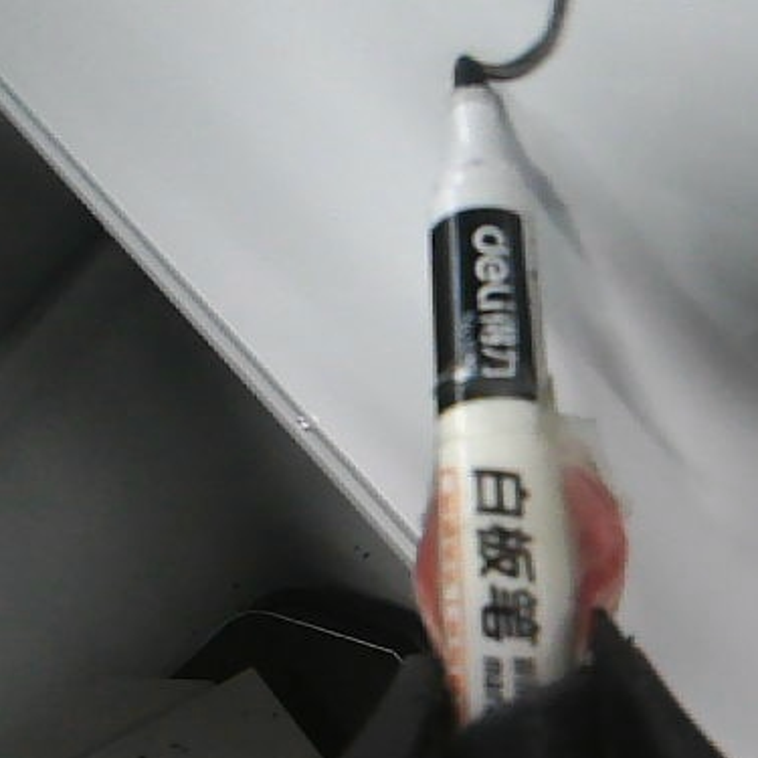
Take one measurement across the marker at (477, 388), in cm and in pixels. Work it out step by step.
Real span ≈ 1.5 cm
Edge pixels: (436, 390), (549, 386)
Apparent span = √((549 - 436)² + (390 - 386)²) = 113 px
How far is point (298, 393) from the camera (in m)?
0.31
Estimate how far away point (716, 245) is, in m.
0.15
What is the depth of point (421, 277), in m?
0.21
